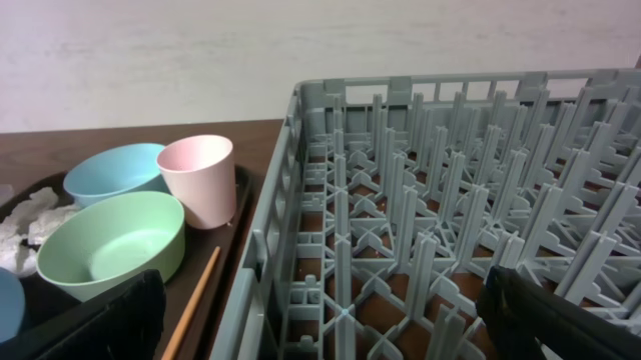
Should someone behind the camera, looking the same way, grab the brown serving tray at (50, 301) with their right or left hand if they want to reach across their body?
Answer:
right
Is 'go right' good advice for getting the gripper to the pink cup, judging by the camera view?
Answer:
no
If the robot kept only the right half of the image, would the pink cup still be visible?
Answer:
no
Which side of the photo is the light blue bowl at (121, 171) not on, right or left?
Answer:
right
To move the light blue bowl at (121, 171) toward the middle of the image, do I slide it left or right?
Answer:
right
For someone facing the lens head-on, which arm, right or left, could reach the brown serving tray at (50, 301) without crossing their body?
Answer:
right
